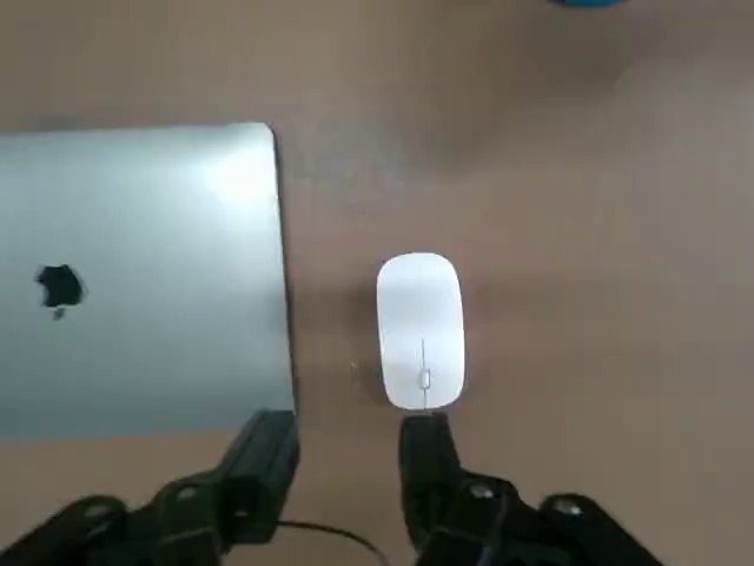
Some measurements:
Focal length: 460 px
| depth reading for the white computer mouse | 12.6 inches |
